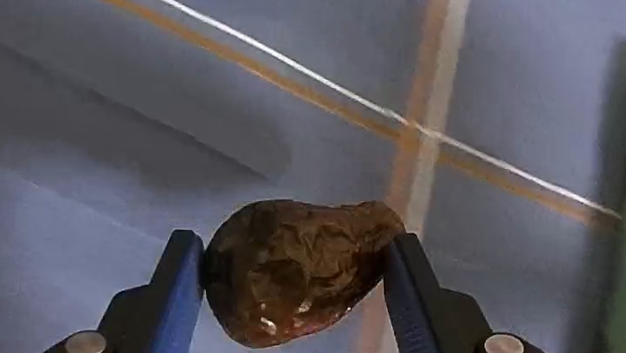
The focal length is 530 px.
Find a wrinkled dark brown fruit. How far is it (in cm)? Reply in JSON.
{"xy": [286, 266], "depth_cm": 10.2}
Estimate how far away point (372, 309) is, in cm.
17.8
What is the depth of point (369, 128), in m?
0.20
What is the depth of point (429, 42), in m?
0.22
